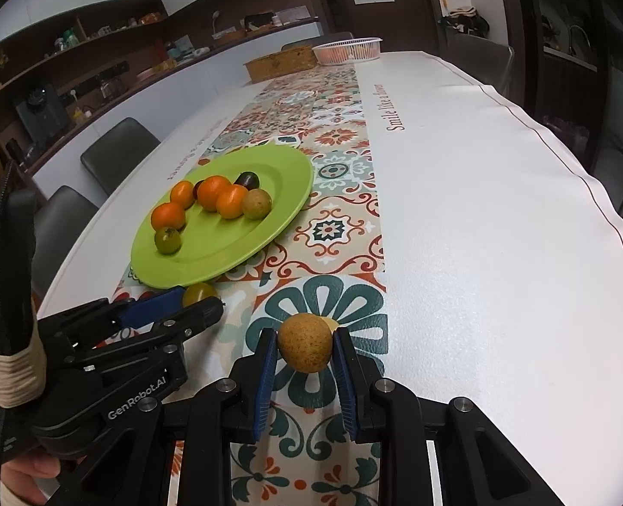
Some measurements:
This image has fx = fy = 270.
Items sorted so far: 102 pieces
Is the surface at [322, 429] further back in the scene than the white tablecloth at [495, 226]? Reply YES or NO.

NO

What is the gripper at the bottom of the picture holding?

A round, tan speckled fruit

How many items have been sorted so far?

102 pieces

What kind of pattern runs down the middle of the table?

Colourful floral tile pattern

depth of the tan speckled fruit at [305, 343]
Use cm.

~11.5 centimeters

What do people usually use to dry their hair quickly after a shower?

A hair dryer

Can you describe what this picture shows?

Two black grippers are over a long table with a white cloth and a patterned strip, where a green plate holds small round fruits or tomatoes and baskets sit at the far end.

